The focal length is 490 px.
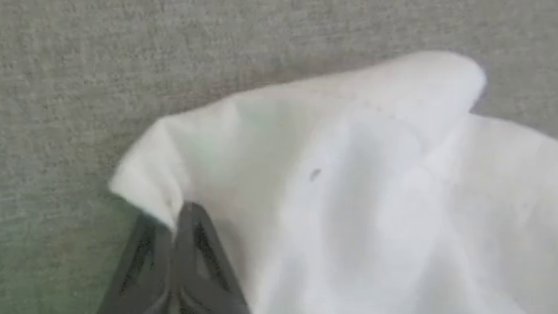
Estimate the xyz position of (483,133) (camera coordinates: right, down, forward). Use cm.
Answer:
(4.3, -0.5, 11.8)

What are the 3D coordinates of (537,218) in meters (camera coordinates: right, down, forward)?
(0.057, 0.014, 0.124)

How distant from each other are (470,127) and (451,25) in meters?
0.022

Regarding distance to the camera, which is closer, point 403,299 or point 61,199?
point 61,199

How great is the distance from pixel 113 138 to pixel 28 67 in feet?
0.065

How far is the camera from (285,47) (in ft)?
0.327

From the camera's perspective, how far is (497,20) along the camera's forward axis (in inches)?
4.78

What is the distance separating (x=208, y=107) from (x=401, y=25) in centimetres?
4.6

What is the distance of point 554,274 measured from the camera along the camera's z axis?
125mm

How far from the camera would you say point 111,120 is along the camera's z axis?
85 millimetres

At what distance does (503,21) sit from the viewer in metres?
0.122

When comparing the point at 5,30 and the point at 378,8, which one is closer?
the point at 5,30

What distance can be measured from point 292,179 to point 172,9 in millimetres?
40

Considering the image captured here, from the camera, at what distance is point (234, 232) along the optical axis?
0.095 metres

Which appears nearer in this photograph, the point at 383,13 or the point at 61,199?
the point at 61,199

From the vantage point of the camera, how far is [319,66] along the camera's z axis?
0.336ft

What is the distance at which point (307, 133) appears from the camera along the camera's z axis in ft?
0.323

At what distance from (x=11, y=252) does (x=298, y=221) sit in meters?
0.055

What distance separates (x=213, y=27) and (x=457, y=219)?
2.66 inches

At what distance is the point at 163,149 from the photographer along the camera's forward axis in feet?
0.292

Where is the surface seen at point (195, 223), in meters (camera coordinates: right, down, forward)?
(-0.016, 0.012, 0.090)
